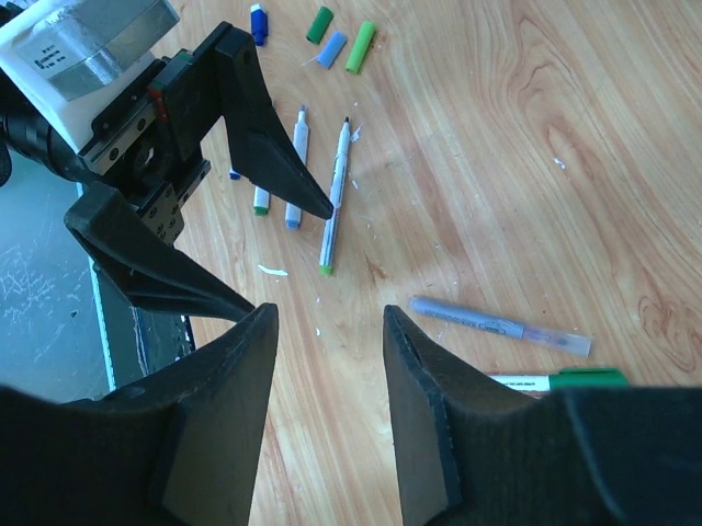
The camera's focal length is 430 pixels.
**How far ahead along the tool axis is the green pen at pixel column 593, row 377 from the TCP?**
2.9 cm

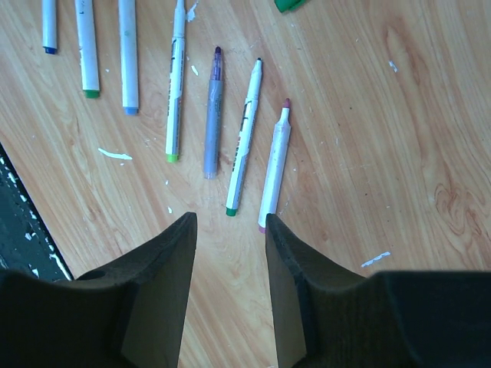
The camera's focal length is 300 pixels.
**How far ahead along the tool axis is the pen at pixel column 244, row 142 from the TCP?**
9.9 cm

